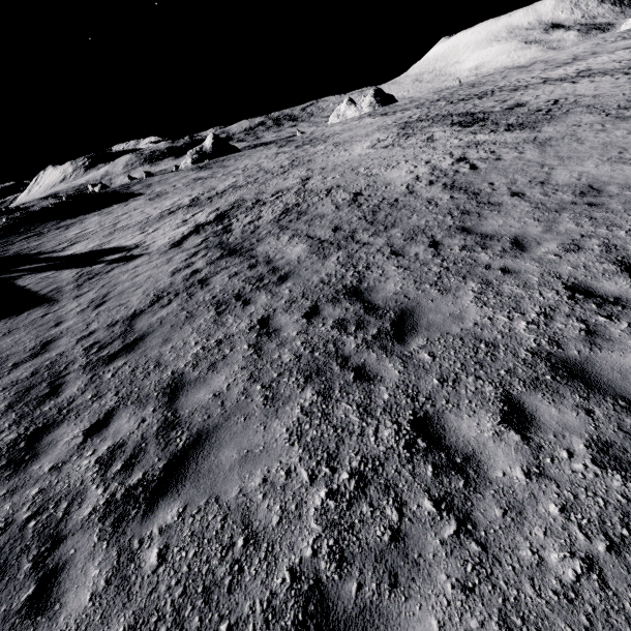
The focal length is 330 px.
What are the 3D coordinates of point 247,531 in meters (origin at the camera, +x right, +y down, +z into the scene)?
(-0.67, 2.12, 3.29)

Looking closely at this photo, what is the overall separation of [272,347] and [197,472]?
256cm

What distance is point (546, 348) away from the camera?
4772 millimetres

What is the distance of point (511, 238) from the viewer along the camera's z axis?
8.04 meters

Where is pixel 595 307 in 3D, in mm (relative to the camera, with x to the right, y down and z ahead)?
(4436, -128, 5264)

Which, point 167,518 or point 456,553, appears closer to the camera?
point 456,553

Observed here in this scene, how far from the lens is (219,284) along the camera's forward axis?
956 centimetres

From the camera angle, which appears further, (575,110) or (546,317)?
(575,110)

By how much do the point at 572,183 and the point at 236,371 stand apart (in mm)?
11338

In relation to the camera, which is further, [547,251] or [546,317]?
[547,251]

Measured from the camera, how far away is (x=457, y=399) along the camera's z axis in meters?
4.24

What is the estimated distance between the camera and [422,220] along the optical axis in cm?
1052

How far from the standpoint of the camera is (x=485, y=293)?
6.30 meters

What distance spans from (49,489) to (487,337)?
644 centimetres

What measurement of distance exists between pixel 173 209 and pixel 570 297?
26.6 metres

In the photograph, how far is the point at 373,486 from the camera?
345 cm

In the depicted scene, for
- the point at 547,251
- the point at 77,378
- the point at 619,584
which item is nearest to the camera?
the point at 619,584

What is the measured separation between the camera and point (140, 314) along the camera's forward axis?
8758mm

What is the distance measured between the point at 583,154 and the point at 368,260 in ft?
33.2

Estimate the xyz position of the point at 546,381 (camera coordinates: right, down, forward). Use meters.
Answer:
(2.94, 0.83, 4.24)

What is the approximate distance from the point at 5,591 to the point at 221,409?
265cm

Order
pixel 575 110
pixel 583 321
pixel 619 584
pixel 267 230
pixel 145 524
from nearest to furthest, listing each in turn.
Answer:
pixel 619 584, pixel 145 524, pixel 583 321, pixel 267 230, pixel 575 110

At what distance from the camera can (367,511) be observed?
10.6ft
